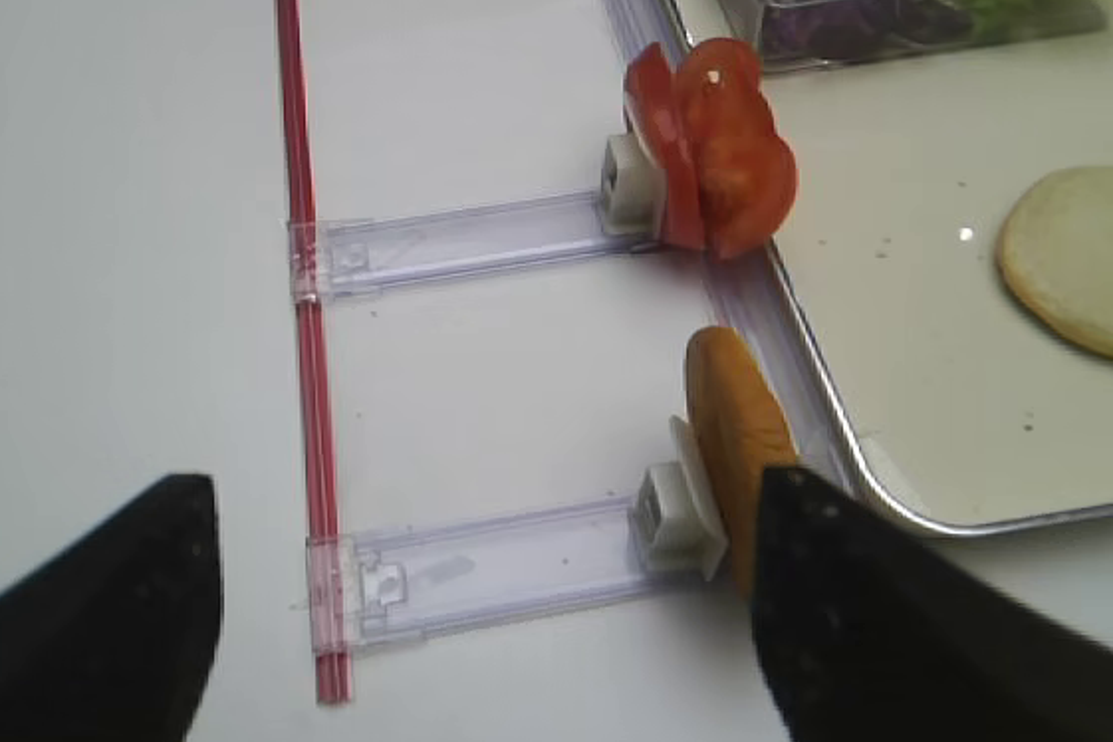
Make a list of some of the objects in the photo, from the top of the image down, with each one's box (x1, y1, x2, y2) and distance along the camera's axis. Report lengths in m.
1. red tomato: [679, 38, 762, 89]; 0.385 m
2. red tomato: [625, 44, 706, 250]; 0.371 m
3. red tomato: [680, 81, 776, 145]; 0.389 m
4. white plastic block: [601, 133, 665, 234]; 0.384 m
5. red tomato: [698, 135, 798, 260]; 0.368 m
6. round flatbread: [996, 167, 1113, 357]; 0.396 m
7. clear plastic strip: [292, 190, 651, 302]; 0.410 m
8. clear plastic strip: [708, 244, 849, 488]; 0.392 m
9. round flatbread: [684, 327, 800, 595]; 0.260 m
10. white plastic block: [629, 417, 728, 579]; 0.300 m
11. clear plastic strip: [309, 498, 694, 653]; 0.333 m

